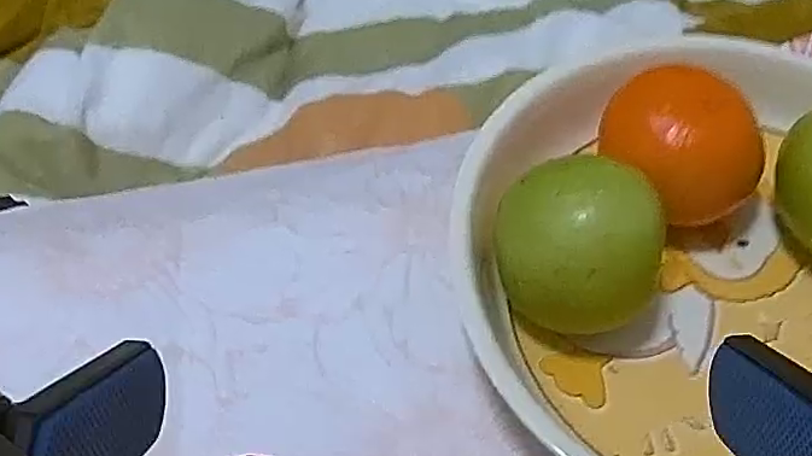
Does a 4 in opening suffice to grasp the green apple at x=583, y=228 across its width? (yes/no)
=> Yes
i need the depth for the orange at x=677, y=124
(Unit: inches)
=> Approx. 11.2 in
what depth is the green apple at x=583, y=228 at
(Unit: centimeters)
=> Approx. 24.8 cm
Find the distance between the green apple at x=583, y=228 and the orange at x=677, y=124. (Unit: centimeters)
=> Approx. 6.0 cm
